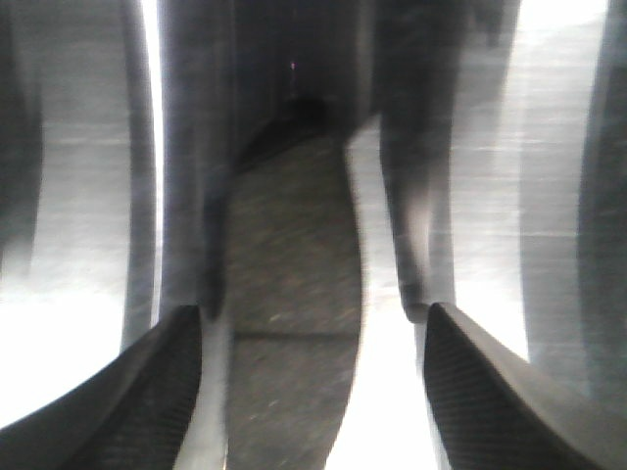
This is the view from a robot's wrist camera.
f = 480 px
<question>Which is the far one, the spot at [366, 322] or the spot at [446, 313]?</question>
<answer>the spot at [366, 322]</answer>
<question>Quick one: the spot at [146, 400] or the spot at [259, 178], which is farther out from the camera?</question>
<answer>the spot at [259, 178]</answer>
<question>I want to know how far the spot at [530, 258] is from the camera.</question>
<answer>about 0.140 metres</answer>
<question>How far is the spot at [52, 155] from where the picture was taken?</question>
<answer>about 0.128 metres</answer>
